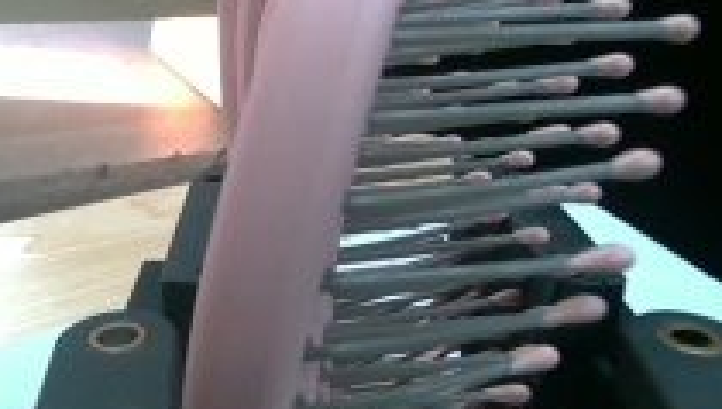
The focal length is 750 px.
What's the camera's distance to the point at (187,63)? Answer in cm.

197.3 centimeters

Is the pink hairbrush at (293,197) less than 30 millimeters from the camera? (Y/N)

N

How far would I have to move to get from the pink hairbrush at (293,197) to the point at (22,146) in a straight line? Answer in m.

1.701 meters

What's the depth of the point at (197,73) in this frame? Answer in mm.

1952 millimeters

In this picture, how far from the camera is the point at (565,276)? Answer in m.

0.083 meters

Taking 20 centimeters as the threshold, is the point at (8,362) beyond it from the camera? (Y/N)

Y

